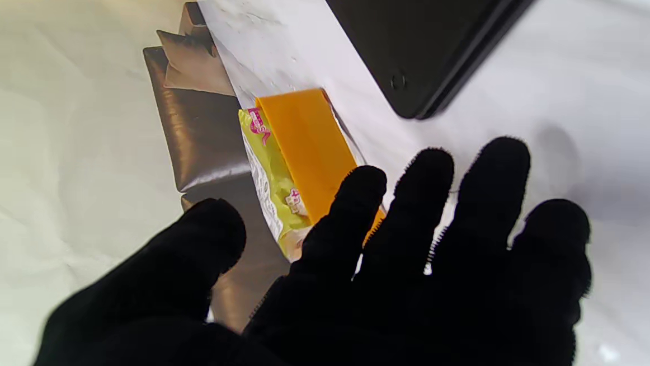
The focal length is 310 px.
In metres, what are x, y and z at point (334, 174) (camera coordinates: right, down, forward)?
(0.009, -0.007, 0.259)

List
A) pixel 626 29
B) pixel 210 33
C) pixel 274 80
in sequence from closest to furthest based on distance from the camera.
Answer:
pixel 626 29
pixel 274 80
pixel 210 33

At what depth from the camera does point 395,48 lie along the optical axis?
162 millimetres

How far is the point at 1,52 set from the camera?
25.20 inches

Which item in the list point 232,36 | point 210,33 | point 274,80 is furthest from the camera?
point 210,33

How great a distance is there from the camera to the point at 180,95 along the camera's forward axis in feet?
2.35

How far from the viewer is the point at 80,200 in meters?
0.55

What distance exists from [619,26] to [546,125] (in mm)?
39

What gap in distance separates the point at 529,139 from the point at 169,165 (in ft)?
2.12

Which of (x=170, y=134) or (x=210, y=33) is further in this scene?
(x=210, y=33)

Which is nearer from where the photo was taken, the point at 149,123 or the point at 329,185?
the point at 329,185

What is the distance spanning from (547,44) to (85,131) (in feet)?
2.46

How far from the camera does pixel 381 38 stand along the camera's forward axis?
0.17 metres

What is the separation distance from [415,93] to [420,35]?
2.7 centimetres

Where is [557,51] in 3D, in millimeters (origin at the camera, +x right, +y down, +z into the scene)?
(86, -49, 112)

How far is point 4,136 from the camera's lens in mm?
568

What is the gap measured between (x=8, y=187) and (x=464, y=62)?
0.73 metres

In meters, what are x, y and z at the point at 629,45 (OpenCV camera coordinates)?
(0.096, -0.043, 0.093)

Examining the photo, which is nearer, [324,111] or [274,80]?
[324,111]

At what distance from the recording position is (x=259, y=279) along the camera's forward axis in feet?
1.86

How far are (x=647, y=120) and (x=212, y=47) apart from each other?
34.49 inches

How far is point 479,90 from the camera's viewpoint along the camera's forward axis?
146mm

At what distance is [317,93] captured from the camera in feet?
0.96
